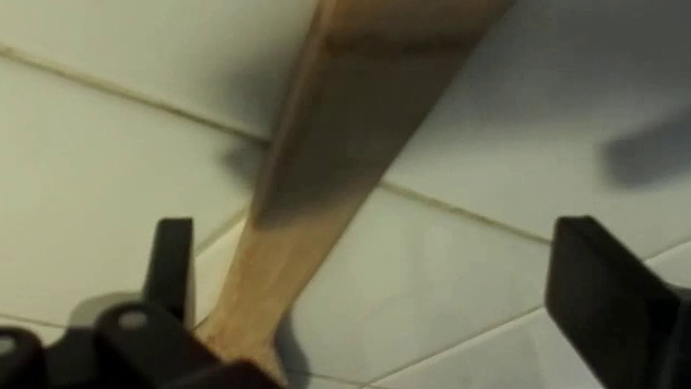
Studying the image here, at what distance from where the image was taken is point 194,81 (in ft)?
0.513

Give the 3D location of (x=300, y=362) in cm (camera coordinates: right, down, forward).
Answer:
(-1.7, 6.1, 29.4)

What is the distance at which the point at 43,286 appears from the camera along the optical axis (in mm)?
224

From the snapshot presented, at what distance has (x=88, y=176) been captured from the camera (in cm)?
18.0

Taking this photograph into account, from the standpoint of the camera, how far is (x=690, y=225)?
0.758ft

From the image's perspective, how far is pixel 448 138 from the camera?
18.3 centimetres

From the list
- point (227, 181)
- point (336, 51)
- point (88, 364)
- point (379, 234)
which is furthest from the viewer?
point (379, 234)

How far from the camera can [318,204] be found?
17.8cm

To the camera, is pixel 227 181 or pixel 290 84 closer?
pixel 290 84

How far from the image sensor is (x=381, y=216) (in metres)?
0.210

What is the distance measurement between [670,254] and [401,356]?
0.098m

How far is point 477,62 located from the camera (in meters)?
0.162

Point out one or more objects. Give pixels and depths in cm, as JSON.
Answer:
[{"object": "white tiled counter", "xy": [50, 181], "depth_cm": 18.1}, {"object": "wooden spoon", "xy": [368, 93], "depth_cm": 14.6}]

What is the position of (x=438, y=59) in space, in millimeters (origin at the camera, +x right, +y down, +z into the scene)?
(16, -23, 141)

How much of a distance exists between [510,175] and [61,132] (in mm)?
106

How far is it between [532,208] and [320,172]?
2.80 inches

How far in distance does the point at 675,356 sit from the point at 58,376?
0.082 meters

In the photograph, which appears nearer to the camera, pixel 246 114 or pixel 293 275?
pixel 246 114
